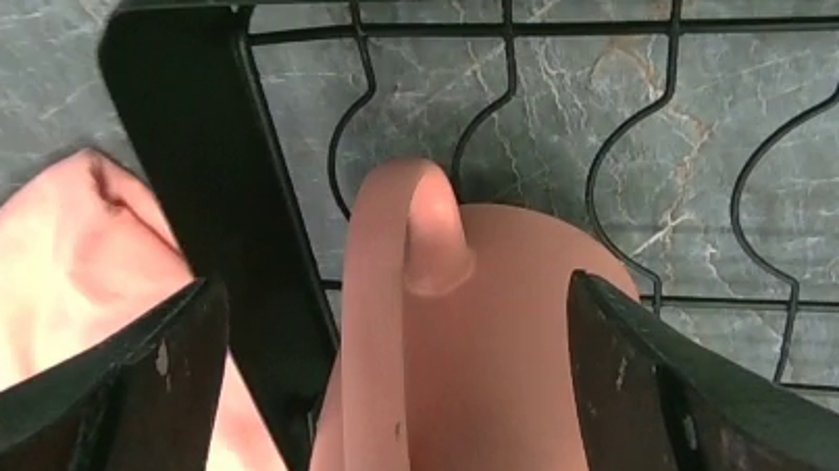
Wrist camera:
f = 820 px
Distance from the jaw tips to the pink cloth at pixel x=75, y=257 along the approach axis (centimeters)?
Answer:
approx. 8 centimeters
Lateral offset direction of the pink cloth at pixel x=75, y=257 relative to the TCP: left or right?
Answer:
left
